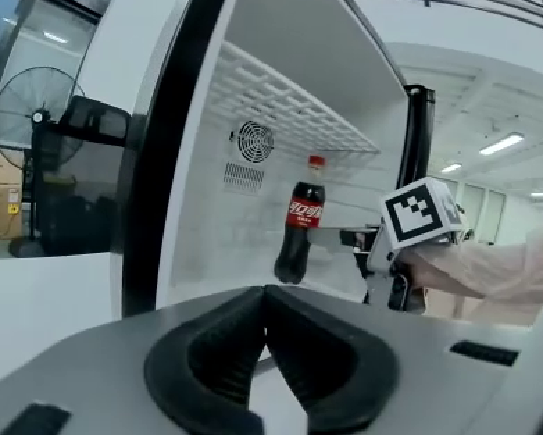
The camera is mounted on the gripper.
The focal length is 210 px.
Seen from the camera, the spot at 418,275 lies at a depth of 22.1 cm.
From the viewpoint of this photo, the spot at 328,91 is 34.6 cm away.
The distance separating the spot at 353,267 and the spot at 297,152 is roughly 27.3 cm.
